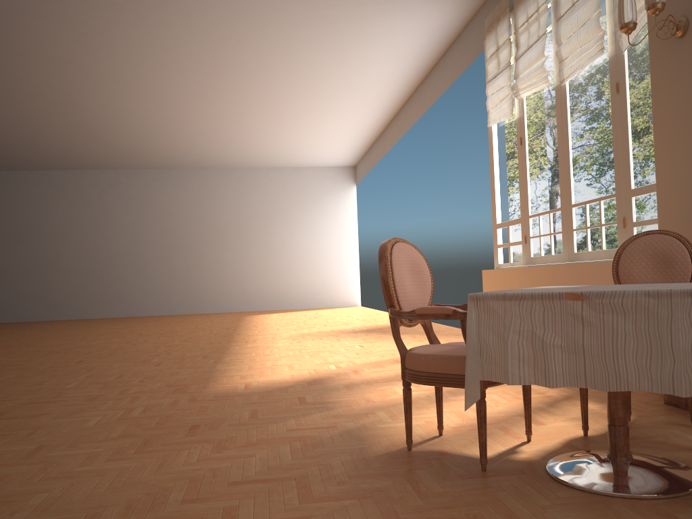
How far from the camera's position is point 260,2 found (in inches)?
273

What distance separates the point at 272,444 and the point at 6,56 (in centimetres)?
788

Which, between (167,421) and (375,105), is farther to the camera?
(375,105)

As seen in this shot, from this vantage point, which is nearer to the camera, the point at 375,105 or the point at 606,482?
the point at 606,482

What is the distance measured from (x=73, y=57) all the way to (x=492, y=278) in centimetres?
645

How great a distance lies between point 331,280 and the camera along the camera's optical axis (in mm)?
16928

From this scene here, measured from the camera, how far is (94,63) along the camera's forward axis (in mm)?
8588

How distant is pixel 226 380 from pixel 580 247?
3.11 m

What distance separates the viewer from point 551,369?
1927 millimetres

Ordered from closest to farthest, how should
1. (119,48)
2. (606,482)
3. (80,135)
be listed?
(606,482)
(119,48)
(80,135)

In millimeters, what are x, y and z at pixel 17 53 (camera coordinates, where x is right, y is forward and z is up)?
(-4456, 8138, 2894)

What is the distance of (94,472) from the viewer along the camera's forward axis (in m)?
2.44

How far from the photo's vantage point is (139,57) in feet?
27.7

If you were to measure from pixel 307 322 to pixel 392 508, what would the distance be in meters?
9.14

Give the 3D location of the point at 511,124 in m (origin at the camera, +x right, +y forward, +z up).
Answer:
(1.74, 6.32, 1.50)

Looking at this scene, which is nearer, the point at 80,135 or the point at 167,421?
the point at 167,421

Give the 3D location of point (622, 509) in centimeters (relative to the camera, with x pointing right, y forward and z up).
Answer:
(85, 185, -75)

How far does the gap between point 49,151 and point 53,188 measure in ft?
7.80

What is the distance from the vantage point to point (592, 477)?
2071 mm

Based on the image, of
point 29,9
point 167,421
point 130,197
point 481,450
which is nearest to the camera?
point 481,450

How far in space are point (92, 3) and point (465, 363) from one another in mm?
6526

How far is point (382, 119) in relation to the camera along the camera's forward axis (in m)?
12.3

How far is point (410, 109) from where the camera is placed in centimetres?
1077
